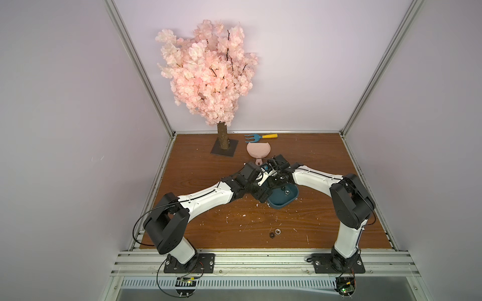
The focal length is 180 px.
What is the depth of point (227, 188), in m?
0.60
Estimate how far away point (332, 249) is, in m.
0.67
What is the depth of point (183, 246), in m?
0.57
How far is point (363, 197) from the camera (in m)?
0.51
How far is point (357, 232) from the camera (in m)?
0.55
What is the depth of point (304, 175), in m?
0.64
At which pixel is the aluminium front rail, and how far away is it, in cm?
(230, 263), 76.7 cm
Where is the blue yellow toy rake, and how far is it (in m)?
(255, 138), 1.193 m
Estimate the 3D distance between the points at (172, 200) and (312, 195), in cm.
72.3
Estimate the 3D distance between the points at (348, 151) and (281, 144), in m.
0.45
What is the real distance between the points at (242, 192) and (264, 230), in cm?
31.6
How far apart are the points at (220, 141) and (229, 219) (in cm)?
45.2
